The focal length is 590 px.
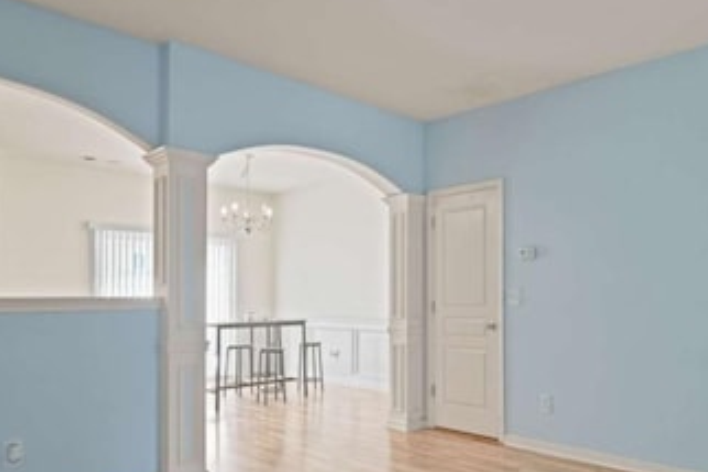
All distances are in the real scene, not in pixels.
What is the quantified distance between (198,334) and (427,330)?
2.18 m

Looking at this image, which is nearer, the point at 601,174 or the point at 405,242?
the point at 601,174

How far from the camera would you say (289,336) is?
30.0ft

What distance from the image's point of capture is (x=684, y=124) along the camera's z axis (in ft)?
11.9

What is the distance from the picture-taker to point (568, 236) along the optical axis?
4274 millimetres

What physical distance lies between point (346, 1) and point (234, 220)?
18.7 feet

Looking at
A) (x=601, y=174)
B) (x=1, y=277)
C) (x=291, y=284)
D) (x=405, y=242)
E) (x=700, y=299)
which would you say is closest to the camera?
(x=700, y=299)

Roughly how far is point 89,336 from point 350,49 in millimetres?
2408

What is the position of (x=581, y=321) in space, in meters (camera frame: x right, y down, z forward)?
(1.70, 0.64, 4.11)

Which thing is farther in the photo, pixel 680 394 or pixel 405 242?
pixel 405 242

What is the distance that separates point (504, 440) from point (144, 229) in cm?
584

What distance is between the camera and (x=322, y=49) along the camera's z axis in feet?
13.4

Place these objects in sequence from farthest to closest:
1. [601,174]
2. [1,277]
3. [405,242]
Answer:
1. [1,277]
2. [405,242]
3. [601,174]

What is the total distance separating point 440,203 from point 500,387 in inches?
69.3

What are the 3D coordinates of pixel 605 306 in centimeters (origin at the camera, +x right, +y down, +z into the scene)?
(182, 50, 396)

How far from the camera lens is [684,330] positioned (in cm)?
350

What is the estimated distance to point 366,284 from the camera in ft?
26.8

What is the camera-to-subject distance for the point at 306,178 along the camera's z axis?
8606 millimetres

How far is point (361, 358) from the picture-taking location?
8.08 m

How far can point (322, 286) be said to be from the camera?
8.89m

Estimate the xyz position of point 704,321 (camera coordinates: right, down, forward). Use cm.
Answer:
(225, 54, 342)

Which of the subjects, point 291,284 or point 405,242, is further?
point 291,284

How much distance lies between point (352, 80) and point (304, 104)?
1.39ft
